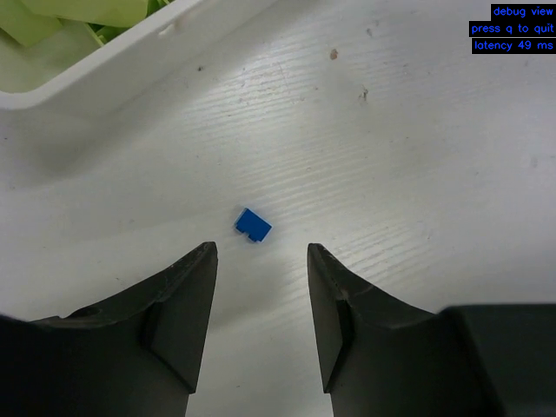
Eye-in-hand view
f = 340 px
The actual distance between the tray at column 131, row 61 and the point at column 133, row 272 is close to 9.7cm.
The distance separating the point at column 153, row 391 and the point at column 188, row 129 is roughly 12.4cm.
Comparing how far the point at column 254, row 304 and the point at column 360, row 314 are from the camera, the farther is the point at column 254, row 304.
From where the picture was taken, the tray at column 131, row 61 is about 11.7cm away.
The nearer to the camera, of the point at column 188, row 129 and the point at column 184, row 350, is the point at column 184, row 350.
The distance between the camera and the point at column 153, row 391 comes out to 7.5cm.
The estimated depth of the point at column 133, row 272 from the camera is 16.5cm.
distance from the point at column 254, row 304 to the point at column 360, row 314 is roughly 11.4cm
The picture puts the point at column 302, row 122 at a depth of 17.9cm.
